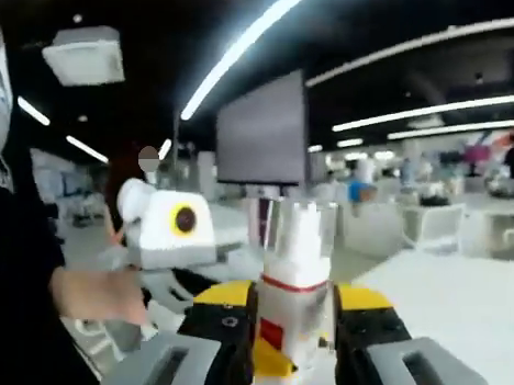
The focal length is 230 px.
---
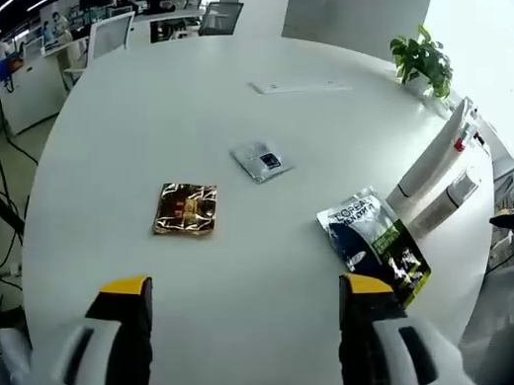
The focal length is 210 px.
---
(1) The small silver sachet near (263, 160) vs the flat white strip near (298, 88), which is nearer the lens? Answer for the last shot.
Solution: The small silver sachet is closest.
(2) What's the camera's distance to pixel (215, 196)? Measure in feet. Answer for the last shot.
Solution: I'd estimate 0.7 ft.
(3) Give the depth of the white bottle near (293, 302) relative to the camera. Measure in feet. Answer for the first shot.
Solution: Depth: 0.3 ft.
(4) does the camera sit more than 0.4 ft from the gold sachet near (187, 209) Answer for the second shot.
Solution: Yes.
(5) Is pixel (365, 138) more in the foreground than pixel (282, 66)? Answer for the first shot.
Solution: No.
